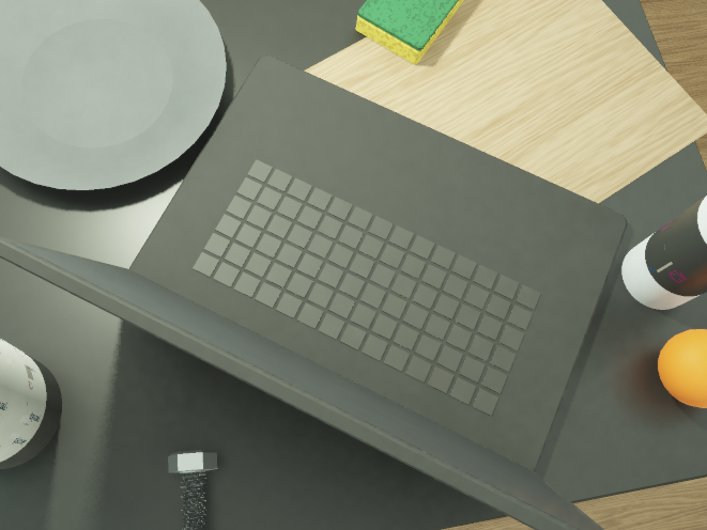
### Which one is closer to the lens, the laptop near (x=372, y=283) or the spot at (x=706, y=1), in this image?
laptop near (x=372, y=283)

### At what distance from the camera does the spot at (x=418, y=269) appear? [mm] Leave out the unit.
588

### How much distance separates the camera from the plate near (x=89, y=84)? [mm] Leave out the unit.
622

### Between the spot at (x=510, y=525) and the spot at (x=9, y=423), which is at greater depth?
spot at (x=510, y=525)

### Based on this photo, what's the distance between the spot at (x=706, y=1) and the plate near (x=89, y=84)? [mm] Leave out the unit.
1838

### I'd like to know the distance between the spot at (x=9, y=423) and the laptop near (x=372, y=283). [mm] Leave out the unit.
288

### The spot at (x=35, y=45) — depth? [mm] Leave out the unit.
629

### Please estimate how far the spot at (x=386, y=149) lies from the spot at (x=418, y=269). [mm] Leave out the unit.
113

